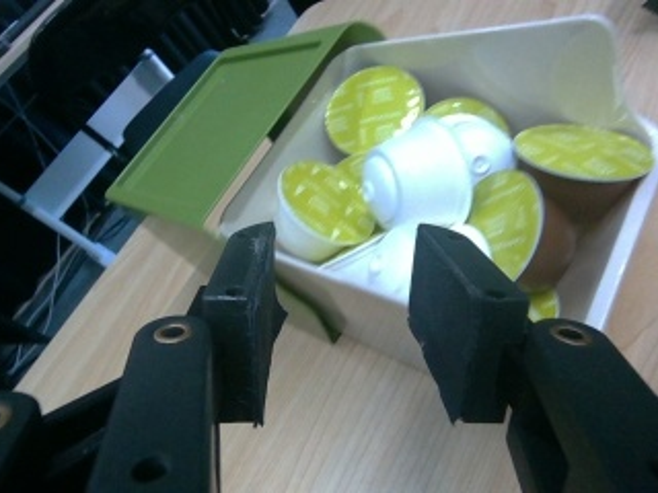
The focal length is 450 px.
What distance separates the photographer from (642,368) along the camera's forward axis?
0.661 feet

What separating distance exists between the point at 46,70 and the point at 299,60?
30.79 inches

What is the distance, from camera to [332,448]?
24.8 cm

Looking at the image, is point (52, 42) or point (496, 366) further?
point (52, 42)

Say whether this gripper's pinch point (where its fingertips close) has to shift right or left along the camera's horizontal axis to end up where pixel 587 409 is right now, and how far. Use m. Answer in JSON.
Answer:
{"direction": "right", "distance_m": 0.029}

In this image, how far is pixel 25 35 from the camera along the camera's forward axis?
1212mm

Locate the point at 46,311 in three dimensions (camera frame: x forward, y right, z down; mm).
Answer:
(1801, -1187, 272)

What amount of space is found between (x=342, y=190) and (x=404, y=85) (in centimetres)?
6.5

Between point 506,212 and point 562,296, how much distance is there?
1.87 inches

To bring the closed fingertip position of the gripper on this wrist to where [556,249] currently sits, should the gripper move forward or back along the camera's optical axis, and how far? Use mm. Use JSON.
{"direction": "forward", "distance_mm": 58}

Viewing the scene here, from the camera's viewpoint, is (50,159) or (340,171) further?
(50,159)

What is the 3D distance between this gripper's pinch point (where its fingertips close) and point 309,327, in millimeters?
169

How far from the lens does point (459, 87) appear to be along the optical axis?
0.758 ft

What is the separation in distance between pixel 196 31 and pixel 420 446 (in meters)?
2.006

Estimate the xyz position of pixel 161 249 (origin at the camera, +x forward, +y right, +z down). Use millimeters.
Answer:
(460, -176, 3)

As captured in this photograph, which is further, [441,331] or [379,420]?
[379,420]

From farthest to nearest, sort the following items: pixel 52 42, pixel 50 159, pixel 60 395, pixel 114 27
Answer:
pixel 50 159 → pixel 114 27 → pixel 52 42 → pixel 60 395

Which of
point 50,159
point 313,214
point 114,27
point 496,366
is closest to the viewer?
point 496,366

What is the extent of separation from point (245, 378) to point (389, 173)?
125 mm

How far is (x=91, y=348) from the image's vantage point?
1.385 ft

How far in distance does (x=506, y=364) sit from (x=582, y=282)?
0.129 meters

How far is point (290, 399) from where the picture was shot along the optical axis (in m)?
0.279

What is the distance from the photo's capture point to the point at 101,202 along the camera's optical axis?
2042 millimetres

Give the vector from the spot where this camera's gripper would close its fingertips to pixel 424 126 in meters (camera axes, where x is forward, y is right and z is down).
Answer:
(0.077, 0.037, -0.058)

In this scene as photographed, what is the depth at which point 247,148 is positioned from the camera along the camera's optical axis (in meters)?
0.217

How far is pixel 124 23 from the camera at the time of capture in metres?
0.889

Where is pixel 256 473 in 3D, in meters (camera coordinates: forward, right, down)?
(0.262, -0.044, 0.135)
